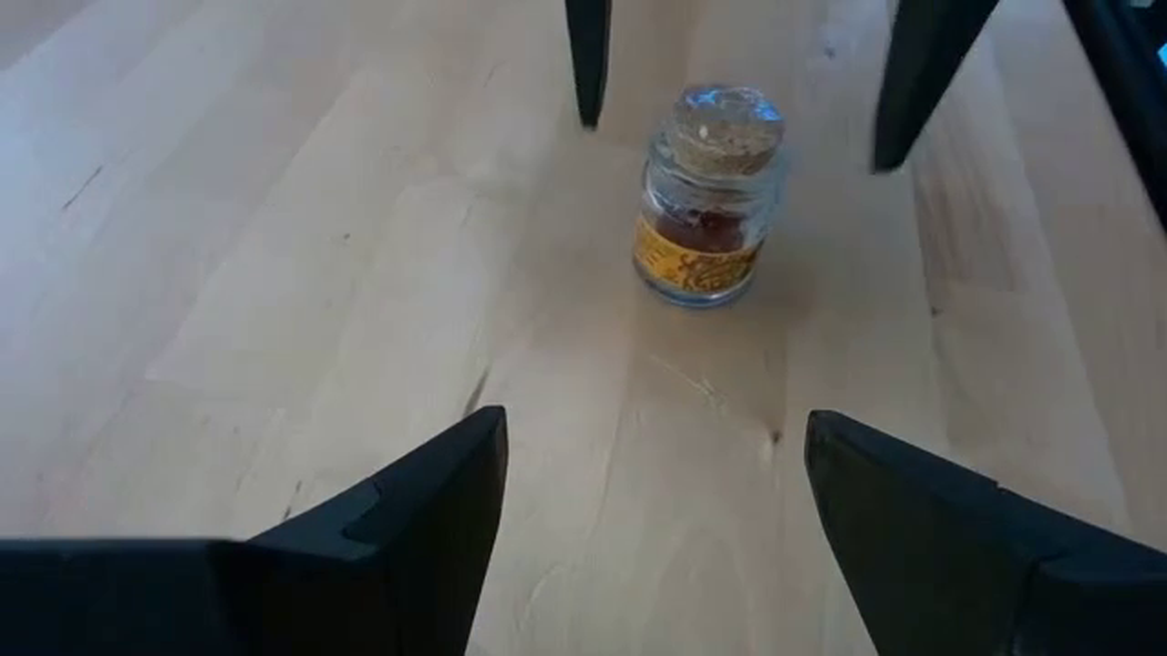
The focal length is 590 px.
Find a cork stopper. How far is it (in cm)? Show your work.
Position in the image: (722, 130)
Edges: (666, 130), (783, 130)
Span in pixels = 783 − 666 = 117 px
True span ≈ 3.1 cm
Distance = focal length × true span / span in pixels = 590 × 3.1 / 117 = 15.6 cm
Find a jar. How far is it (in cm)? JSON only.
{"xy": [712, 170], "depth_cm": 15.2}
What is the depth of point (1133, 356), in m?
0.19
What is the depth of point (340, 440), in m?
0.16
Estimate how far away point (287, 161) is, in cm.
22.3
